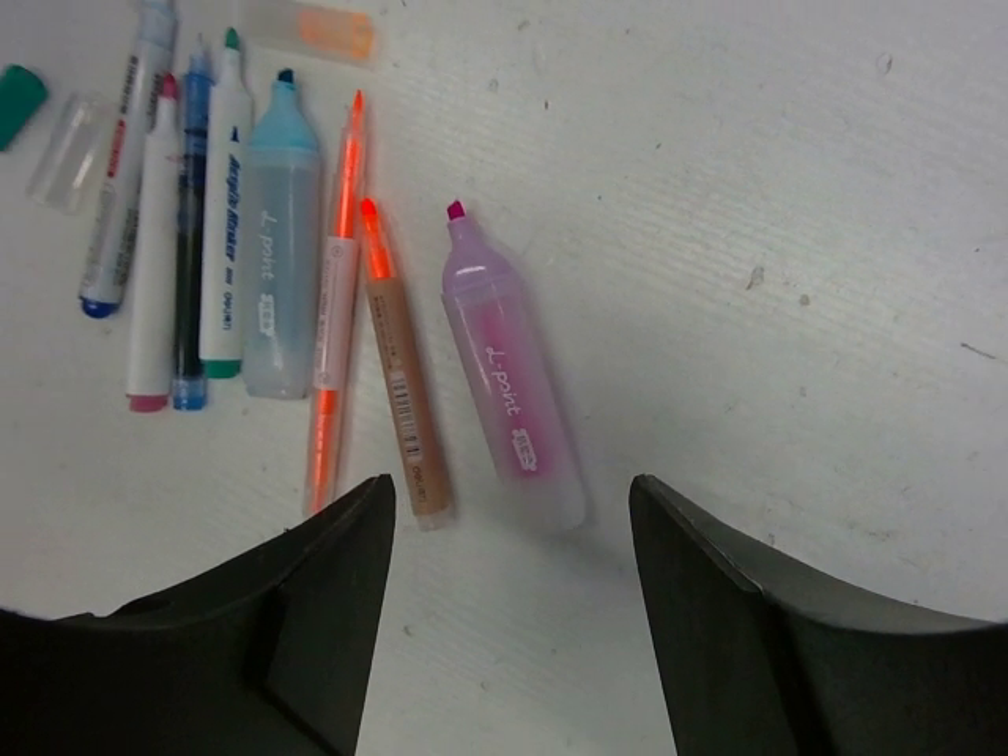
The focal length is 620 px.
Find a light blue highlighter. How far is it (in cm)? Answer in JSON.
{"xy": [284, 237], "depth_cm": 19.1}
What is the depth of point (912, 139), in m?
0.17
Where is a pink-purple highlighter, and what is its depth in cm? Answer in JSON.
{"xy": [507, 378], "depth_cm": 18.5}
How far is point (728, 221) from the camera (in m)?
0.18
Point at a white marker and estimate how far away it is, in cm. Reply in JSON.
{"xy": [226, 205], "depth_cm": 19.8}
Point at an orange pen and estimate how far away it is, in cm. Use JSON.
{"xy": [336, 314], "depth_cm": 19.7}
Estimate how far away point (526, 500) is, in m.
0.19
